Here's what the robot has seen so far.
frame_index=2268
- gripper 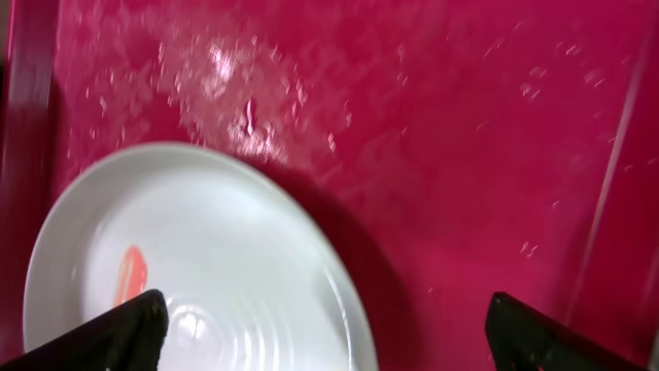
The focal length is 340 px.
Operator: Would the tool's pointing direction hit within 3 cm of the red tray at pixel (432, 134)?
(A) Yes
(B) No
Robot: B
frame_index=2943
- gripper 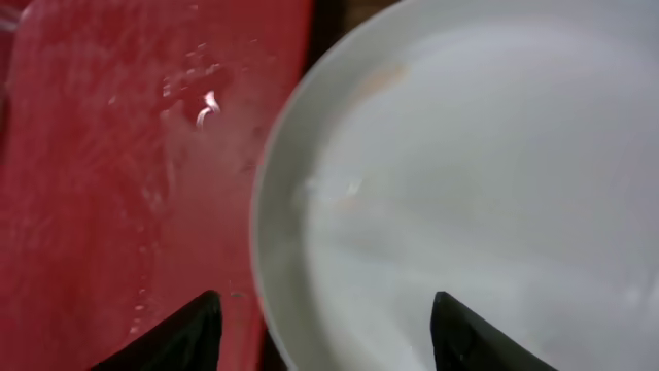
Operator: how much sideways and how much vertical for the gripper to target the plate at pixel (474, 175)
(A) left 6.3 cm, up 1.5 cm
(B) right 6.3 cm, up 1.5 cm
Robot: B
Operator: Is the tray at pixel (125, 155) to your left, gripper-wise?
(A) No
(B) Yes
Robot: B
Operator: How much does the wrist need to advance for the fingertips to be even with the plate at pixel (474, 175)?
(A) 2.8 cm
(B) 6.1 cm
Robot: B
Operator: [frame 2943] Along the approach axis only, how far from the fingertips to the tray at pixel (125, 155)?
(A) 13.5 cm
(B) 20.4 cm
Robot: A
